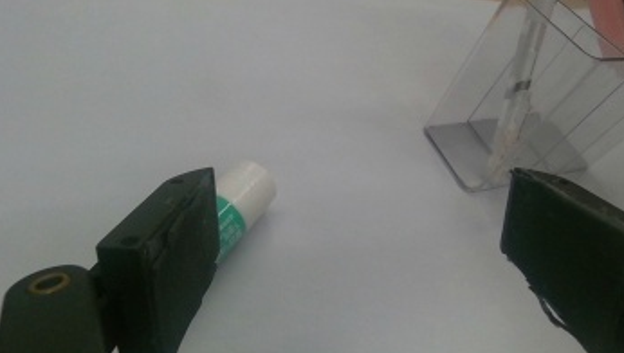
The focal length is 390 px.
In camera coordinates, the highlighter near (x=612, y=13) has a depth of 0.209 m.
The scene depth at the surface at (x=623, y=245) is 0.065 m.
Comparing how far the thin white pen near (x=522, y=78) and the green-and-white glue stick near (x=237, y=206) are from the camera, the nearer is the green-and-white glue stick.
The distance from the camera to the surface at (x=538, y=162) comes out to 0.242 m.
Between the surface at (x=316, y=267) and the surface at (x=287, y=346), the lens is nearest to the surface at (x=287, y=346).
